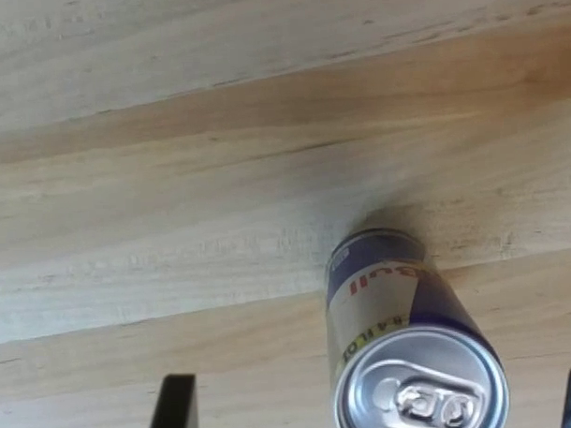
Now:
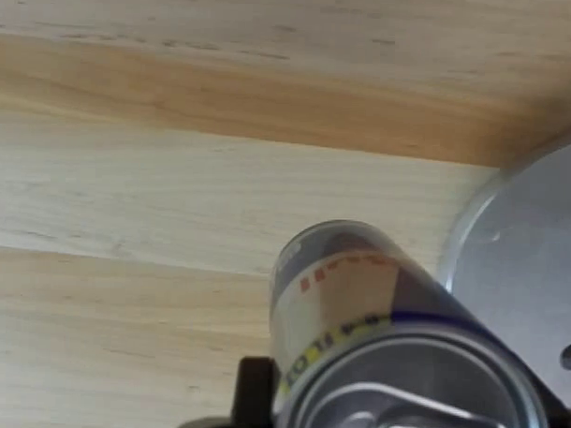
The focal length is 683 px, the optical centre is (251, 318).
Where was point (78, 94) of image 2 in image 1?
[441, 96]
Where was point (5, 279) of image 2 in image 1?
hidden
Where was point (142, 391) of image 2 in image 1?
[555, 394]
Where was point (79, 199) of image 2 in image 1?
[457, 207]
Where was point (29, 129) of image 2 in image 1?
[394, 150]
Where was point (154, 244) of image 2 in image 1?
[547, 231]
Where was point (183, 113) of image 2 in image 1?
[561, 80]
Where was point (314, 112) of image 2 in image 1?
out of view
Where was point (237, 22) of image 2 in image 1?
out of view
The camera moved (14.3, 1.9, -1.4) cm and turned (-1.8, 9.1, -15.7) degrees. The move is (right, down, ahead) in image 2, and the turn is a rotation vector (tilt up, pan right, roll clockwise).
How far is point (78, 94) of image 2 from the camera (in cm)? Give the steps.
Match in image 1: (441, 96)
Lens distortion: small
Without the rotation = (441, 96) rotated by (1.8, -9.1, 15.7) degrees = (384, 125)
Parallax in x = 384 - 78 = 306 px
Pixels from centre = 384 - 251 = 133 px
Depth = (focal length * move right - pixels from centre * move ahead) / parallax = (683 * 14.3 - 133 * (-1.4)) / 306 = (9766.9 - (-186.2)) / 306 = 9953.1 / 306 = 32.5 cm
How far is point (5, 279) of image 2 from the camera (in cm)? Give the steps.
Match in image 1: hidden, so can't triangulate
Estimated depth ≈ 35.7 cm
